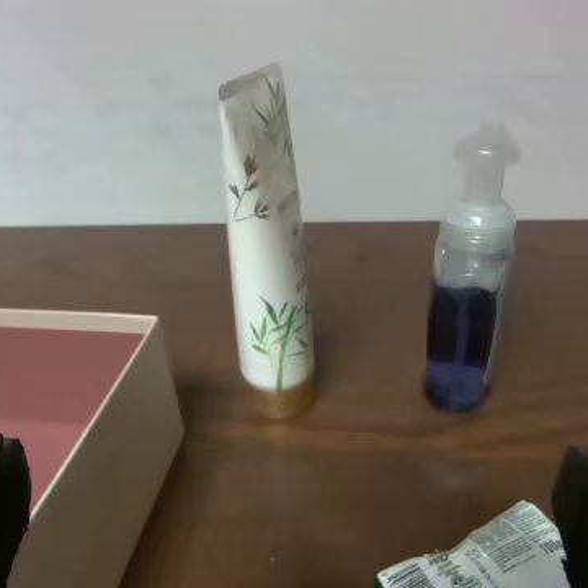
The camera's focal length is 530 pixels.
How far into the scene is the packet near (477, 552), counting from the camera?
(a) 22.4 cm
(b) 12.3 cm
(a) 22.4 cm
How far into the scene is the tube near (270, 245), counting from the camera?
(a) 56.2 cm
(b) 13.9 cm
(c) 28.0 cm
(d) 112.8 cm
(c) 28.0 cm
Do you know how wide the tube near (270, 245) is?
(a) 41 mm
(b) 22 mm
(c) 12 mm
(a) 41 mm
